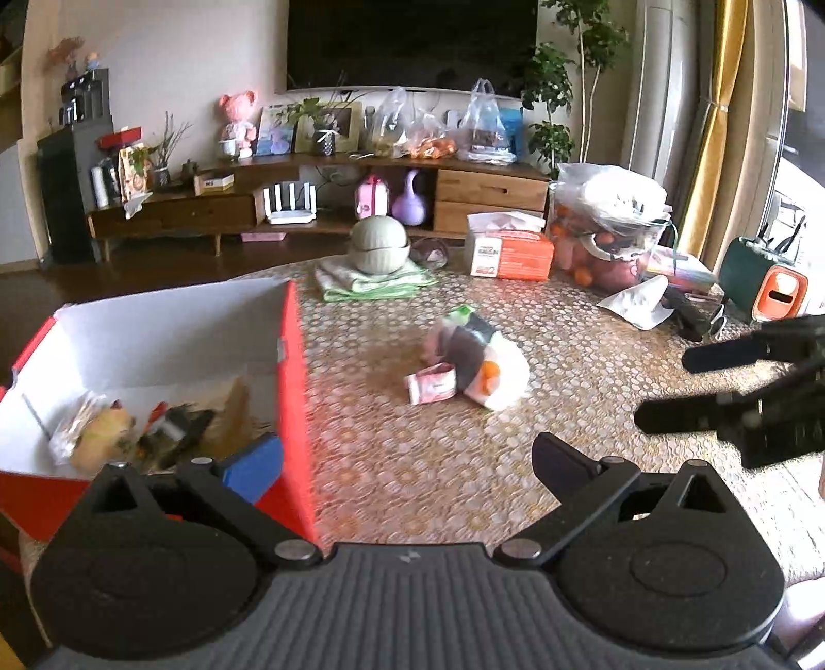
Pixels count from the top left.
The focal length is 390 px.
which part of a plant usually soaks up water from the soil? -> the roots
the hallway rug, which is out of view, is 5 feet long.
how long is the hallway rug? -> 5 feet
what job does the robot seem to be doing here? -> it looks like it's clearing wrappers and other bits off the table, maybe into the open box.
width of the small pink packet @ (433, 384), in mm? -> 46
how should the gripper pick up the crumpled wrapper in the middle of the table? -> pinch it gently by a raised edge so it doesn't tear or slip.
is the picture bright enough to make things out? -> yes, it's well lit with daylight coming from the right, though some details look a bit soft.
